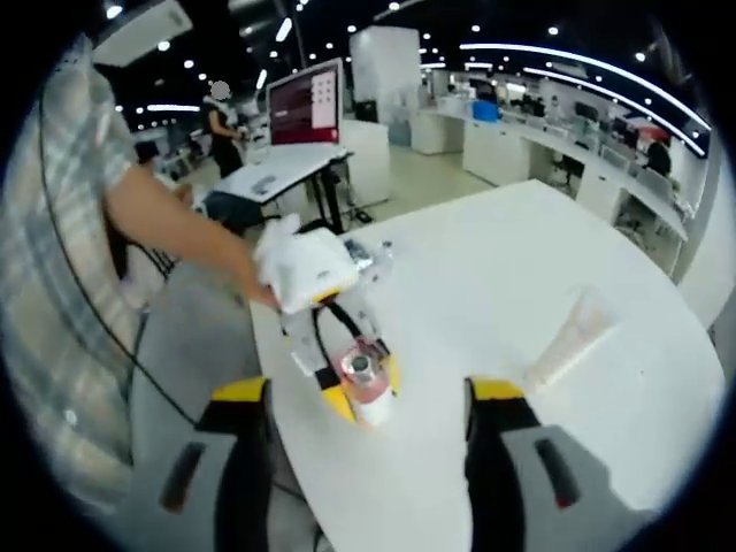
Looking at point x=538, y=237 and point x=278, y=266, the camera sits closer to point x=278, y=266.
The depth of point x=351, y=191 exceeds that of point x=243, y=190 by 158 cm.
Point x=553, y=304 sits 37 cm from the camera.
